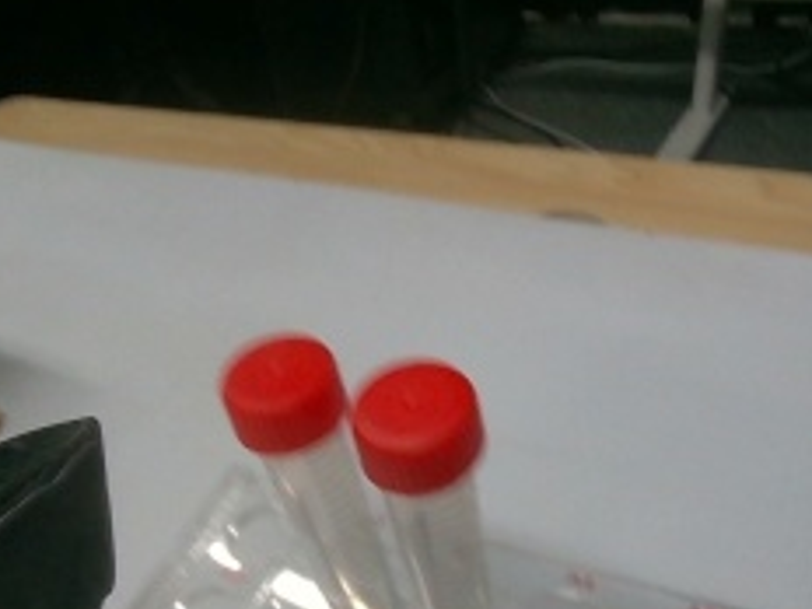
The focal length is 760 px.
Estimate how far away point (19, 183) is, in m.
0.504
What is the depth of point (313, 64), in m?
1.513
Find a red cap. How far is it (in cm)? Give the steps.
Position in the image: (414, 418)
Edges: (418, 362), (418, 491)
Apparent size = 491 − 362 = 129 px
True size ≈ 2.1 cm
Depth = focal length × true size ÷ apparent size = 760 × 2.1 ÷ 129 = 12.4 cm
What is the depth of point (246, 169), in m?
0.505
